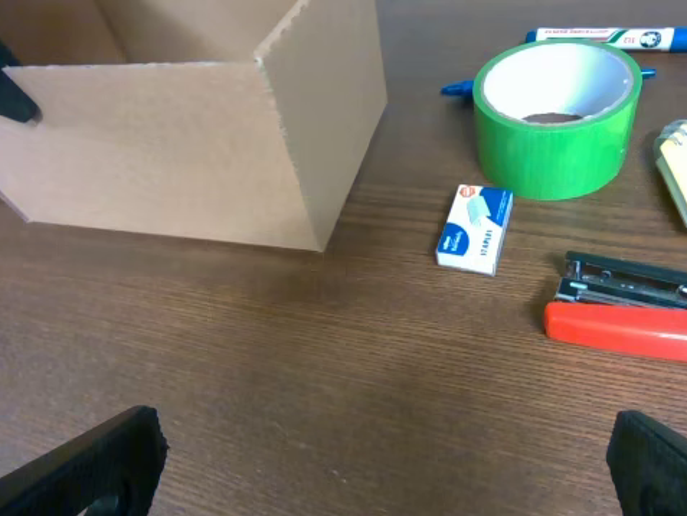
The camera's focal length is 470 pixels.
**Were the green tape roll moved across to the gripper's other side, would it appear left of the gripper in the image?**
Yes.

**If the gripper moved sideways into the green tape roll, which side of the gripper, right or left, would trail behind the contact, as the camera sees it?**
Left.

